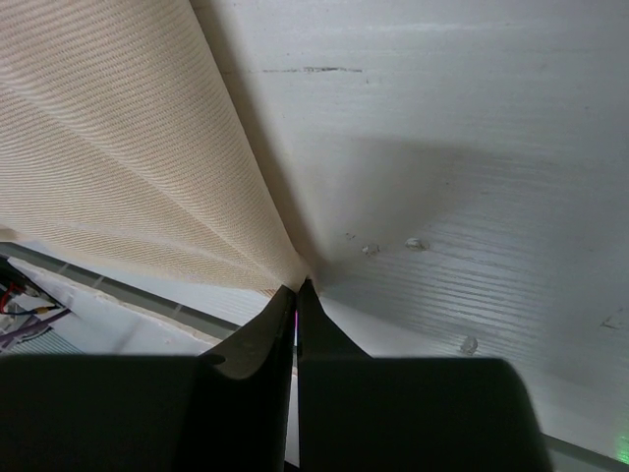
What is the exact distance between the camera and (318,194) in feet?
0.348

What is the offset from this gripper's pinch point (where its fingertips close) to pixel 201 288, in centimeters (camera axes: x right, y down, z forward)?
(-5.5, 0.9, 6.0)

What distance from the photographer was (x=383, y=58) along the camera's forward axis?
0.227 ft

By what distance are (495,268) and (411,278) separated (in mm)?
26

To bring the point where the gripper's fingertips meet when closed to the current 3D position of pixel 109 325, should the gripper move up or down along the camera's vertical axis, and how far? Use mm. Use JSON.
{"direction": "down", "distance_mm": 72}

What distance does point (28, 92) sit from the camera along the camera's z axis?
0.094 m

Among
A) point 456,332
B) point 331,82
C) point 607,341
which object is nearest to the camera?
point 331,82

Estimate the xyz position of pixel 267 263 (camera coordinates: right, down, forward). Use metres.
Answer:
(-0.016, 0.007, 0.128)

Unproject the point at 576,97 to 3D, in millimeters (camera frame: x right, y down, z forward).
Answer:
(42, -23, 60)

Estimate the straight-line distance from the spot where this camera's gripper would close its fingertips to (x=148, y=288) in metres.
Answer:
0.149

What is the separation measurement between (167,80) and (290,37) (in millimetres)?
29

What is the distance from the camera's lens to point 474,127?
7.2 cm

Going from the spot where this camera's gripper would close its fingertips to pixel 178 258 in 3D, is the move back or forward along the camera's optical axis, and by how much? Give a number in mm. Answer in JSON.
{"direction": "forward", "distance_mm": 25}

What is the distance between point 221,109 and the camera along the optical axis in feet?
0.296

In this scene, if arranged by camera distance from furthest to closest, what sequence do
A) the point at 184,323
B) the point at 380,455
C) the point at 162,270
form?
the point at 184,323, the point at 162,270, the point at 380,455

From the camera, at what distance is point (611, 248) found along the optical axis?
78mm

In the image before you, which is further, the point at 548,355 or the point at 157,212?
the point at 157,212

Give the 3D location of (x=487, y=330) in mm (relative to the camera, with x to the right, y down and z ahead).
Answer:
(54, 28, 120)

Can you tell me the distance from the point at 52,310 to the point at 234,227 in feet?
1.579

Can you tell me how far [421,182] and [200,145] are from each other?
0.053 m

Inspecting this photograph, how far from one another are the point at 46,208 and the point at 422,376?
0.208 m

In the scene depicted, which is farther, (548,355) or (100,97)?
(548,355)

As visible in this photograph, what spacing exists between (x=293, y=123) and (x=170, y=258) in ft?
0.373

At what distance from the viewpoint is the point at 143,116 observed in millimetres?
89

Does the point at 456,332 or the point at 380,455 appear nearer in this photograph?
the point at 380,455

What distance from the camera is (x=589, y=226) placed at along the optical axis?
7.7cm

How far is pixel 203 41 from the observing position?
8.1 cm
